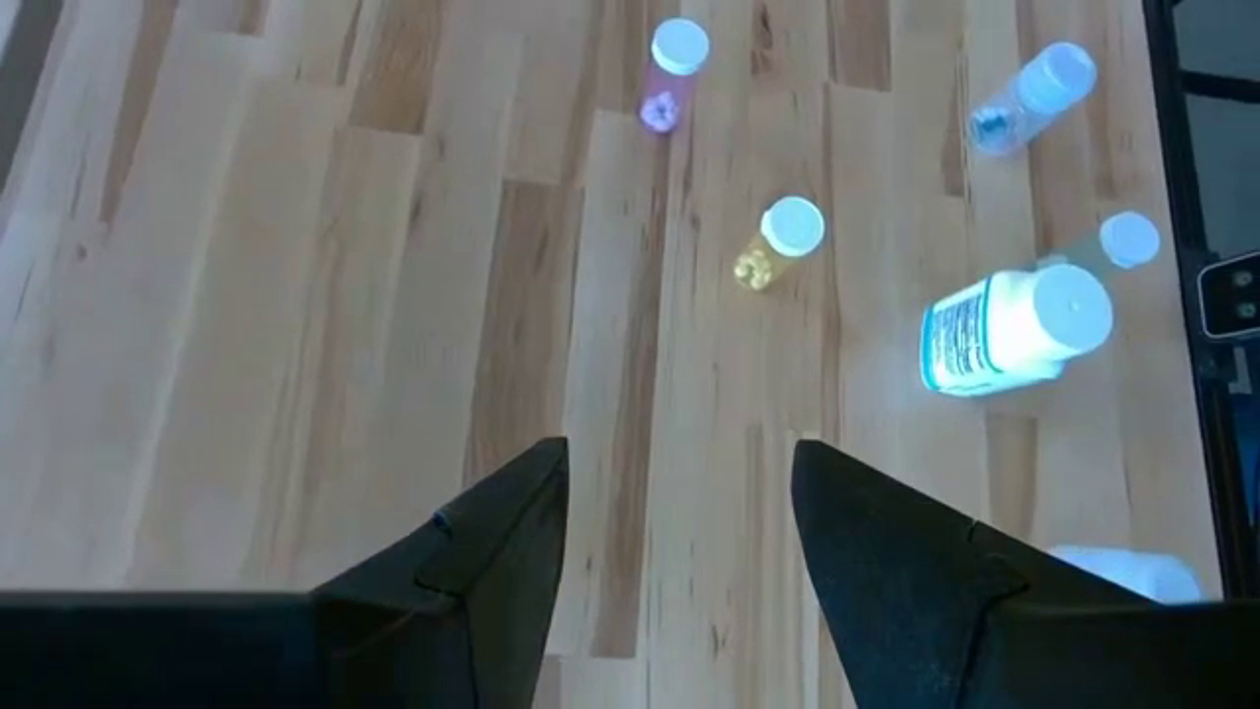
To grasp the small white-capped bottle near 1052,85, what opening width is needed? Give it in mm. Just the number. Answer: 31
